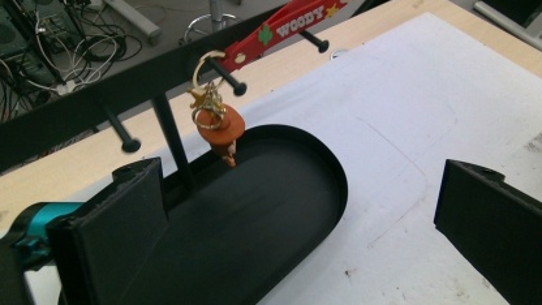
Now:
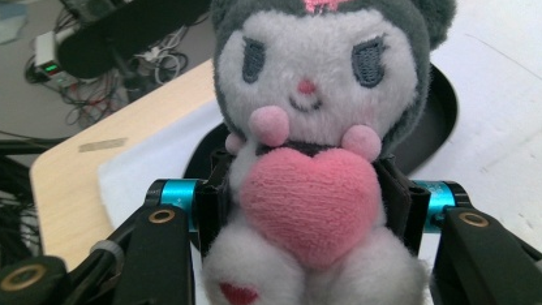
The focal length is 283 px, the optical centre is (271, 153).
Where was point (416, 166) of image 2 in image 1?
[313, 245]
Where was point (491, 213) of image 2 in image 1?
[375, 288]
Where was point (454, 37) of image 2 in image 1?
[349, 119]
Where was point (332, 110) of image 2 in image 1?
out of view
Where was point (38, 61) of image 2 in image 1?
out of view
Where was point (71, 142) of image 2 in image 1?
out of view
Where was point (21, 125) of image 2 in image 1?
out of view
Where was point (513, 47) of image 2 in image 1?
[392, 133]
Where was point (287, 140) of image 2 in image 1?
out of view
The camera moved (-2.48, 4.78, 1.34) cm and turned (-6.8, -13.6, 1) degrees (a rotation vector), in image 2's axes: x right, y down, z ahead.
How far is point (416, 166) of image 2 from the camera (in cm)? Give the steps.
In image 1: (313, 245)
Lens distortion: small
Corrected for the turn = (313, 245) rotated by (6.8, 13.6, -1) degrees = (384, 212)
Disparity in y = 212 - 166 = 46 px
Pixels from centre = 212 - 153 = 59 px
Depth = (focal length · move down - pixels from centre · move ahead) / disparity = (283 · 4.78 - 59 · 1.34) / 46 = (1352.74 - 79.06) / 46 = 1273.68 / 46 = 27.7 cm
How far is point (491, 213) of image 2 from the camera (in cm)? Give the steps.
In image 1: (375, 288)
Lens distortion: small
Corrected for the turn = (375, 288) rotated by (6.8, 13.6, -1) degrees = (455, 260)
Disparity in y = 260 - 213 = 47 px
Pixels from centre = 260 - 153 = 107 px
Depth = (focal length · move down - pixels from centre · move ahead) / disparity = (283 · 4.78 - 107 · 1.34) / 47 = (1352.74 - 143.38) / 47 = 1209.36 / 47 = 25.7 cm
